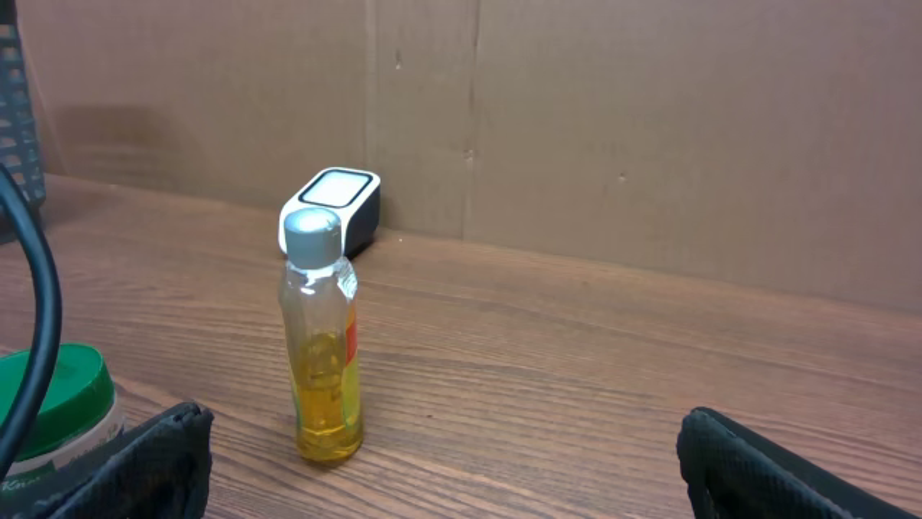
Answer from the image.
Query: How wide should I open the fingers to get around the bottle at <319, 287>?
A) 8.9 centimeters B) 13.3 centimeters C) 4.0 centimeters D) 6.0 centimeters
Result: C
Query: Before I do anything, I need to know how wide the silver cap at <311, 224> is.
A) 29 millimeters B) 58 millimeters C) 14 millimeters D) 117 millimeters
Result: A
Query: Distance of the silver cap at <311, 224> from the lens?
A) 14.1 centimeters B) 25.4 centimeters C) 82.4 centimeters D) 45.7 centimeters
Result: B
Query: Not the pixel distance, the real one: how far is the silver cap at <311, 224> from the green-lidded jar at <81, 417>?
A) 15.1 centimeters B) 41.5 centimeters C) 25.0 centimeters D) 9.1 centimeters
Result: A
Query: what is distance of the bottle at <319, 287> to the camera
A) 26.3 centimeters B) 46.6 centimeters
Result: A
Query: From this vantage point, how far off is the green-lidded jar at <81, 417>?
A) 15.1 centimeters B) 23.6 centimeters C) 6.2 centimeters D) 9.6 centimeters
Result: B
